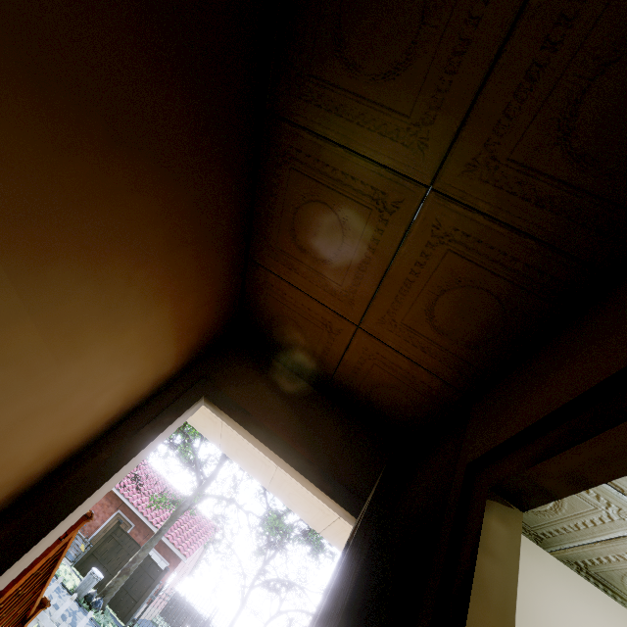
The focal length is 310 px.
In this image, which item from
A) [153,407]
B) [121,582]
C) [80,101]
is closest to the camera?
[80,101]

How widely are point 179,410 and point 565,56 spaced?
2.78 meters

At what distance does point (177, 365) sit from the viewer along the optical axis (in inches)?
95.4

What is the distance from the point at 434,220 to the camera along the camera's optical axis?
155 cm

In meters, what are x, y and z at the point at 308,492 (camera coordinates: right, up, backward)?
(-0.07, -2.35, -4.12)

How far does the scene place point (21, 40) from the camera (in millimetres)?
838

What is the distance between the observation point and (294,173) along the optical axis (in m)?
1.83

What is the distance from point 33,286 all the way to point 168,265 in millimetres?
633

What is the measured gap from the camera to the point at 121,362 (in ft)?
6.13

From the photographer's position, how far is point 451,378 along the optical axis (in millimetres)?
1979

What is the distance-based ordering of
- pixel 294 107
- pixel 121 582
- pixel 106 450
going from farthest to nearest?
pixel 121 582, pixel 106 450, pixel 294 107

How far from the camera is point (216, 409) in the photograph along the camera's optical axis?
2.49 meters

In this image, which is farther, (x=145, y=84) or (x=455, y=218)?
(x=455, y=218)

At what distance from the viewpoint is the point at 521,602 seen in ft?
6.74

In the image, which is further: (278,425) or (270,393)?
(270,393)

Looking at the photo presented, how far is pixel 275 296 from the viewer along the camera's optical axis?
2473mm

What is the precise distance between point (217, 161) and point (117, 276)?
30.3 inches

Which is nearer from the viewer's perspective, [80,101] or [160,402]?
[80,101]

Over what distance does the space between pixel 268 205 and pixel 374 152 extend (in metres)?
0.79

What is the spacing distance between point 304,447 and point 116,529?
22042 millimetres

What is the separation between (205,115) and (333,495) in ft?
7.92

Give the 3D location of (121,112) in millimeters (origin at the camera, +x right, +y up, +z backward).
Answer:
(-694, 729, -1136)

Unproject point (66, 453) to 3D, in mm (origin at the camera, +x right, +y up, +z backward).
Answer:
(-1487, -839, -1885)
